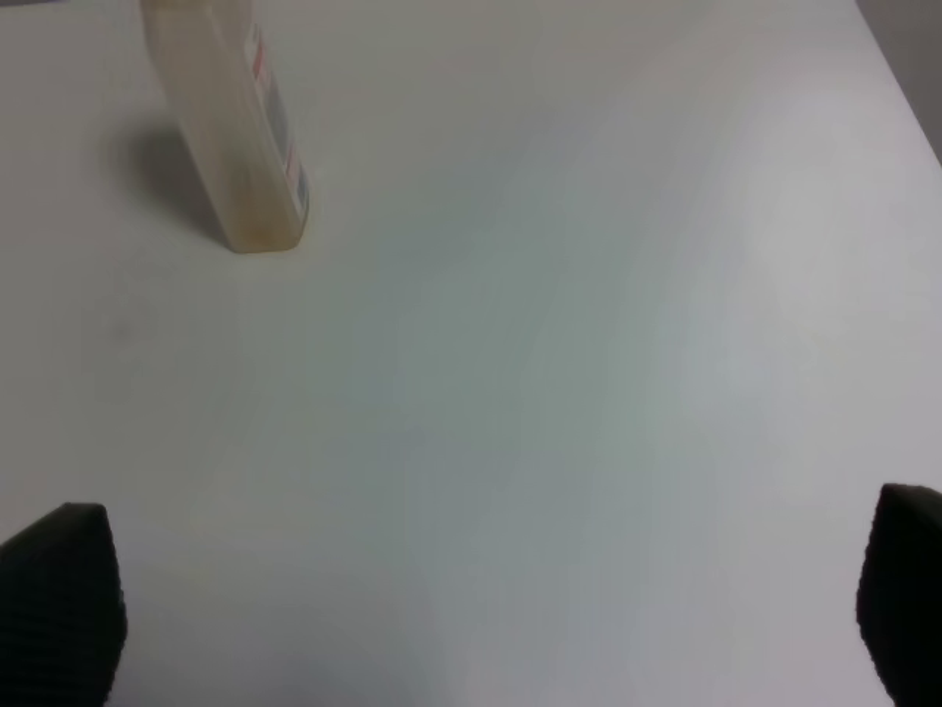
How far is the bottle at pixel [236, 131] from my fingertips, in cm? roughly 37.1 cm
